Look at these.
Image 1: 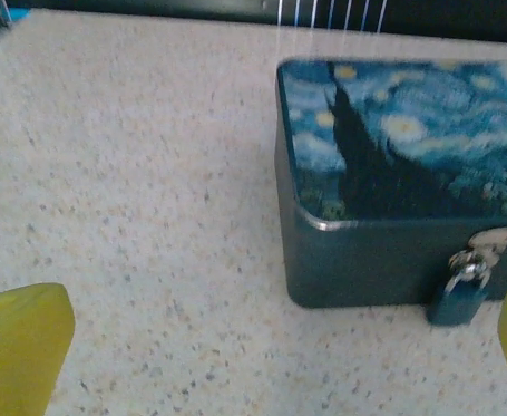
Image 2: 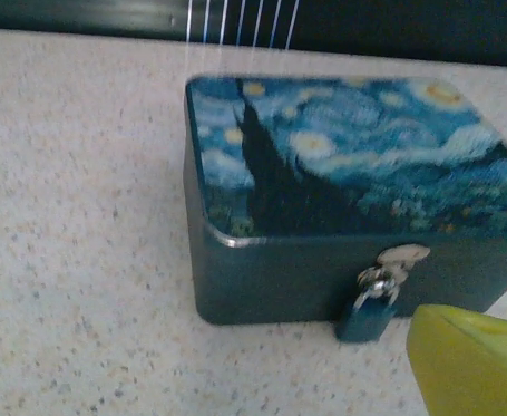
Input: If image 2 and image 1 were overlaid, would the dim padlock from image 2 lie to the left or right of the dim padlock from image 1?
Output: left
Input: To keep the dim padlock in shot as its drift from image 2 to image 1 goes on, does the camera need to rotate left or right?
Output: right
